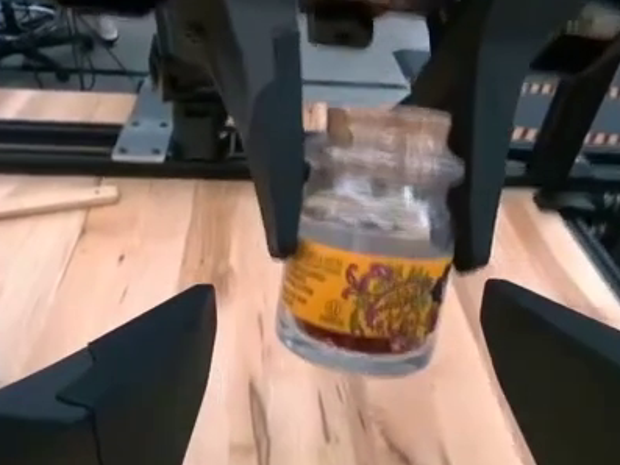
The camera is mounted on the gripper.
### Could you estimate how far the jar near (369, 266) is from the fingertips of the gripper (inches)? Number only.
0.4

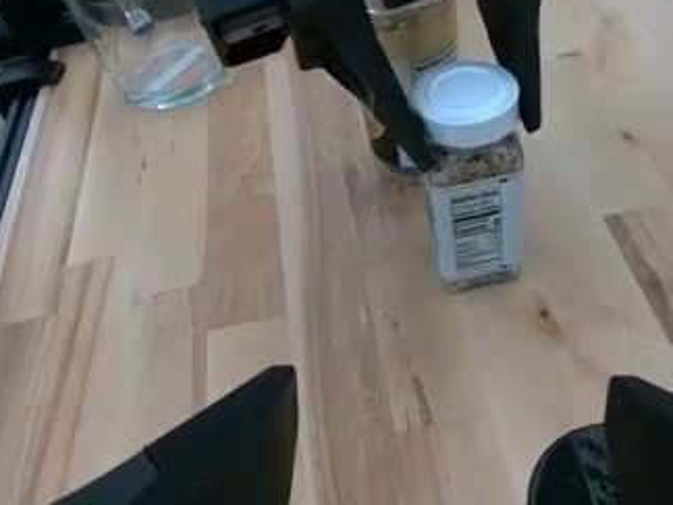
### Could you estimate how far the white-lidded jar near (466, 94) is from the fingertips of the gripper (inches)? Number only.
7.9

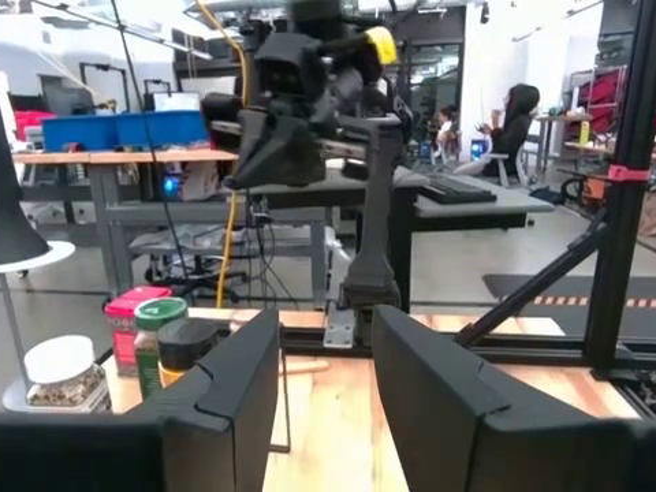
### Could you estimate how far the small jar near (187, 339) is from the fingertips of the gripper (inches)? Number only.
9.2

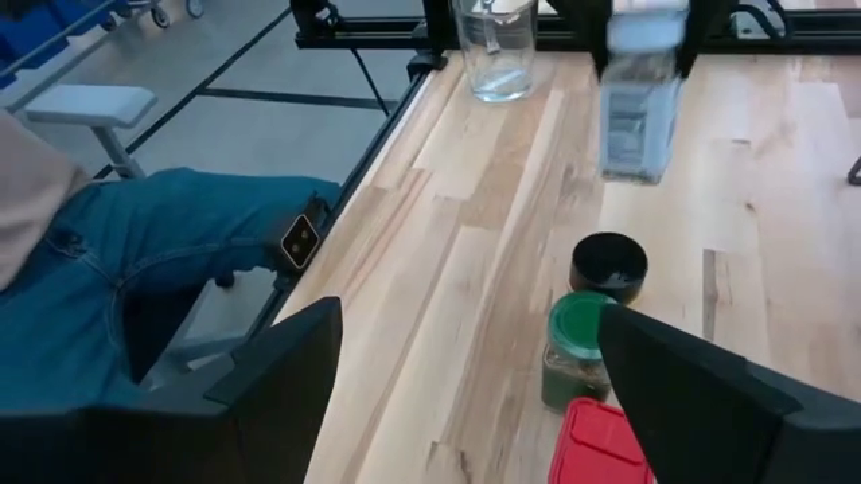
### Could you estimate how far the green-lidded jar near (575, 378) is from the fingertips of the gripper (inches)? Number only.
6.9

